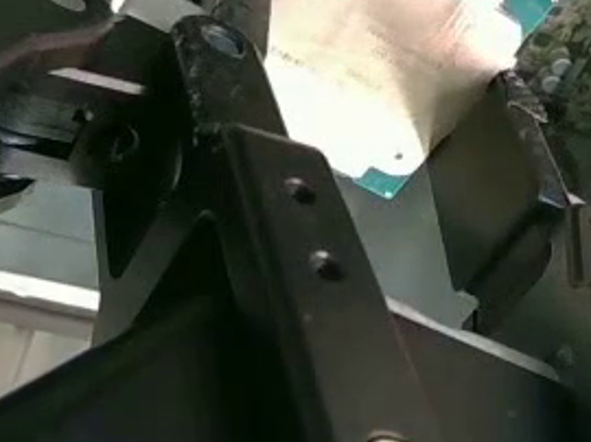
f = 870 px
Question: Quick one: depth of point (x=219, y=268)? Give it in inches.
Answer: 3.4 in.

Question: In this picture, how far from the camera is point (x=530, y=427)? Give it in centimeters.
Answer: 8.5 cm.

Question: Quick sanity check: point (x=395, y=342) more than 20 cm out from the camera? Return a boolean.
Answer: False

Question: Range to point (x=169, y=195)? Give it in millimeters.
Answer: 100 mm.

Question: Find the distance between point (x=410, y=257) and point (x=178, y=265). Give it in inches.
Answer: 8.1 in.

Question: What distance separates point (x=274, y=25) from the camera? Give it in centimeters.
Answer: 13.8 cm.

